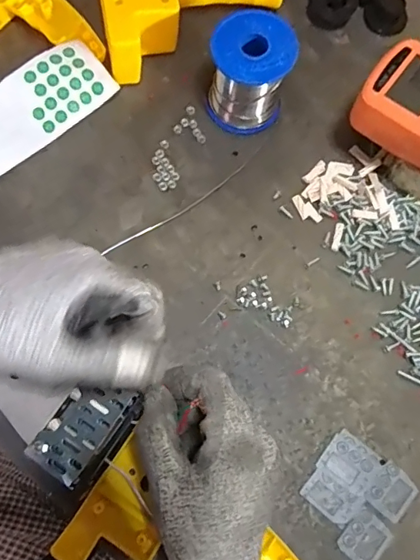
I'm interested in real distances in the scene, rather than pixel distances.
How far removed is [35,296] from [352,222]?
0.849 ft

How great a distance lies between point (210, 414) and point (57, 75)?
30.6cm

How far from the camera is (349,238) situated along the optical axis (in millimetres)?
381

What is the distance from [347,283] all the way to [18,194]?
0.274 m

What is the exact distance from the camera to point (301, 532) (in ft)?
1.032

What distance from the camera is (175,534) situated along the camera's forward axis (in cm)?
23.6

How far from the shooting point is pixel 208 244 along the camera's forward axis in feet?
1.230

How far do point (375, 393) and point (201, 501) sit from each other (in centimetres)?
17.7

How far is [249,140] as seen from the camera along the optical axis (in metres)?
0.405

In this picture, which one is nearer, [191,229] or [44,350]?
[44,350]

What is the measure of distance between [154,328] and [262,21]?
246 mm

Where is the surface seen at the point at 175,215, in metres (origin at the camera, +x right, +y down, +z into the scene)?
(-0.028, -0.052, 0.381)

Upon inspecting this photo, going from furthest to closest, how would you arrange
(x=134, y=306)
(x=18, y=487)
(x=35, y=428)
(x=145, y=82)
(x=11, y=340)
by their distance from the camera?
1. (x=18, y=487)
2. (x=145, y=82)
3. (x=35, y=428)
4. (x=134, y=306)
5. (x=11, y=340)

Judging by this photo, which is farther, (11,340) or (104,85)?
(104,85)

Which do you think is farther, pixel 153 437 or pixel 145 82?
pixel 145 82

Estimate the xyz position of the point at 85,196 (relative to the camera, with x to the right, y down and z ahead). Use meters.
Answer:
(-0.102, -0.067, 0.378)

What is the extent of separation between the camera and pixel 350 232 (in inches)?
15.04

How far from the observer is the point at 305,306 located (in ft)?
1.195

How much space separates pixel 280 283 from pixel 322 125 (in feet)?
0.474

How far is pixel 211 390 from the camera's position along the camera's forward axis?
0.830 feet

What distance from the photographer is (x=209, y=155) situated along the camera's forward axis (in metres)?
0.398

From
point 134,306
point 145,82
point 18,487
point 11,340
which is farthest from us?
point 18,487

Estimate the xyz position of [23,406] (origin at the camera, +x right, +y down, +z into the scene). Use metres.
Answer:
(-0.130, 0.088, 0.306)
